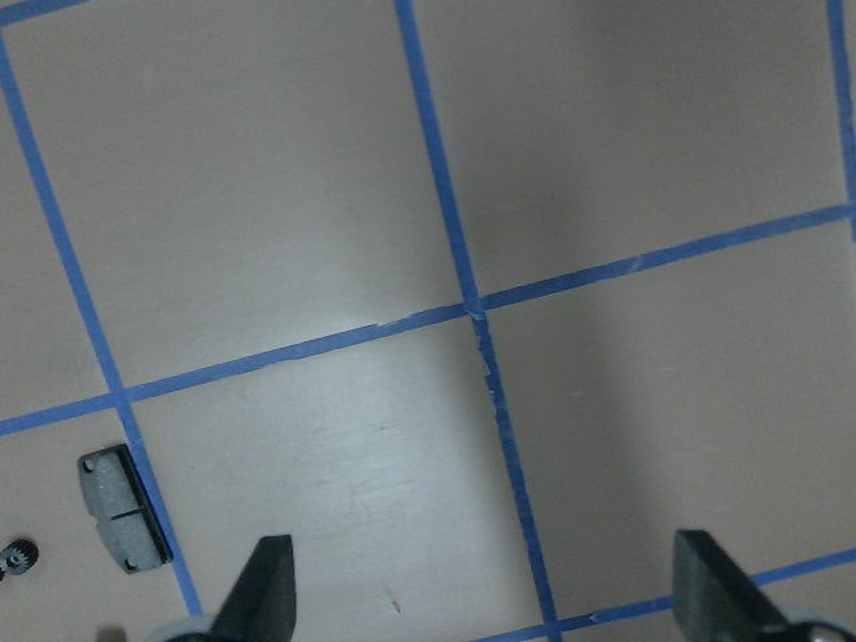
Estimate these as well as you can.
- Are the gripper fingertips closer than 7 inches to the gear seen at (19, 555)? True or false?
- false
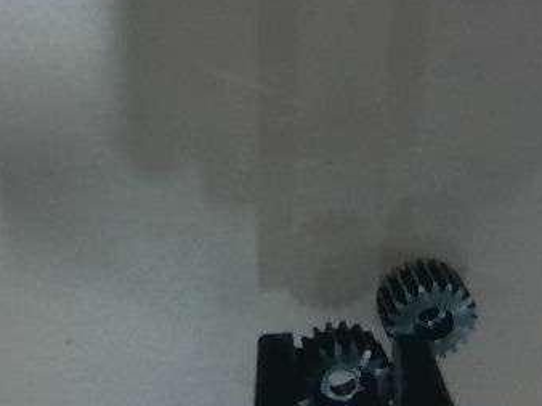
- Are the gripper fingertips closer than 0.5 inches to the gear seen at (425, 299)? True or false?
- false
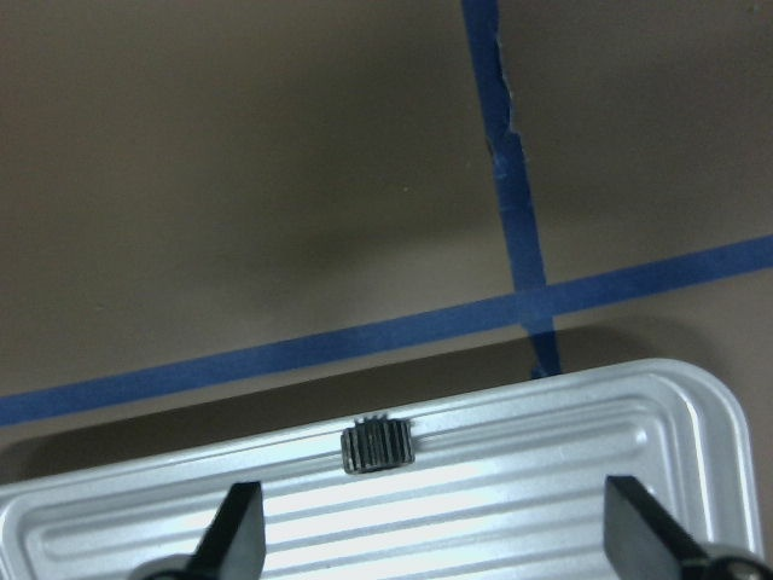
- Are the gripper fingertips closer than 2 inches to the ribbed metal tray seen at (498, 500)? True or false?
- true
